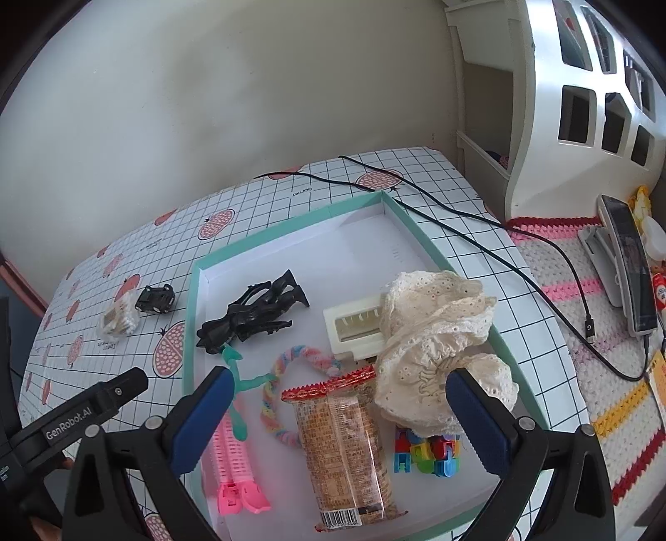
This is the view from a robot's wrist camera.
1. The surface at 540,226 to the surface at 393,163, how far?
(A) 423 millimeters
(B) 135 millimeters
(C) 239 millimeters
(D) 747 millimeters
C
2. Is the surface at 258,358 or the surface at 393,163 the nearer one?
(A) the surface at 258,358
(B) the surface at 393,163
A
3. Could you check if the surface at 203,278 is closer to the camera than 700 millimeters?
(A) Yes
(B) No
A
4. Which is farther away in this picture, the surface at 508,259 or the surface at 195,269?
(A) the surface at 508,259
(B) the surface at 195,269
B
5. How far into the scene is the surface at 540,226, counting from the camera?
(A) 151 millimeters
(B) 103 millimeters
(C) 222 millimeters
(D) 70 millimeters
C
